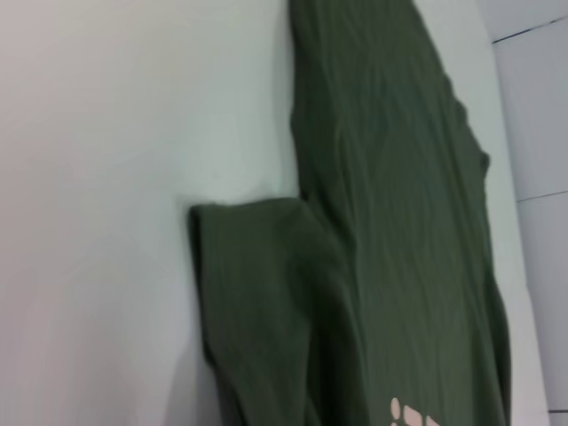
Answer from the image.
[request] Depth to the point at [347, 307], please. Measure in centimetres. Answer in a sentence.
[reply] The point at [347, 307] has a depth from the camera of 27.2 cm.
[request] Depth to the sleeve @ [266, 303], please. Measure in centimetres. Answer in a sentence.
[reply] The sleeve @ [266, 303] has a depth from the camera of 24.4 cm.
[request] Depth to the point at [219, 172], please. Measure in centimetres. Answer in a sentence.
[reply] The point at [219, 172] has a depth from the camera of 24.4 cm.
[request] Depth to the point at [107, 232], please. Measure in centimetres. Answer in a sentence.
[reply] The point at [107, 232] has a depth from the camera of 18.3 cm.
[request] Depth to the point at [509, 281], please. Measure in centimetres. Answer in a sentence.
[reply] The point at [509, 281] has a depth from the camera of 79.9 cm.
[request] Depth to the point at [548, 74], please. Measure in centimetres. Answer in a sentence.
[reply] The point at [548, 74] has a depth from the camera of 108.6 cm.
